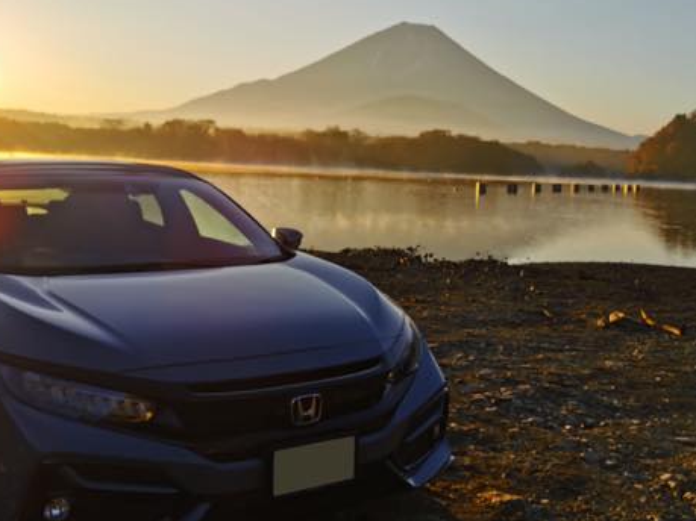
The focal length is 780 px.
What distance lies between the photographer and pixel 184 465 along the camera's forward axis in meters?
2.84

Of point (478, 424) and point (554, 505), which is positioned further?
point (478, 424)

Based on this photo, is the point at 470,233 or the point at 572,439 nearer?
the point at 572,439

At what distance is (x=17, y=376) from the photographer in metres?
2.98

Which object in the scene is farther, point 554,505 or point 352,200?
point 352,200

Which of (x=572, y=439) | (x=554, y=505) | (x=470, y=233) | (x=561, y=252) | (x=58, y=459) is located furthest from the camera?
(x=470, y=233)

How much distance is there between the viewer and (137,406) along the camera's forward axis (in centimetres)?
286

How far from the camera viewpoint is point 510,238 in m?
26.0

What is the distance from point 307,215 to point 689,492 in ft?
89.5

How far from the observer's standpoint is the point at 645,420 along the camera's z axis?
5.99 m

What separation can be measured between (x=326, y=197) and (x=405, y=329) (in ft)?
133

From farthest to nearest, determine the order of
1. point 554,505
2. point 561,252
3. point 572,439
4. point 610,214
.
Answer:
point 610,214
point 561,252
point 572,439
point 554,505

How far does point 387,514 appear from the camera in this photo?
4122 millimetres

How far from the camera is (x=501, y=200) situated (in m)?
52.4

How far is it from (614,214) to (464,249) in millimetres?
23946

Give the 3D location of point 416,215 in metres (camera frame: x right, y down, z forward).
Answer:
(3.02, -1.98, 34.34)

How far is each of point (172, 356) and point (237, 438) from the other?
1.25 feet

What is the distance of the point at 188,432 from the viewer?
9.40ft

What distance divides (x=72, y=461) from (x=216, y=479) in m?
0.50

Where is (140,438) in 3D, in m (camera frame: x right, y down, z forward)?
(-0.73, 0.63, 2.84)

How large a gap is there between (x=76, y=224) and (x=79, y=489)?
6.07 feet

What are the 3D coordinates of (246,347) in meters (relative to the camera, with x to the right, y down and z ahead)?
(-0.38, 0.33, 3.00)

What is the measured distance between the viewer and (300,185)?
187 feet
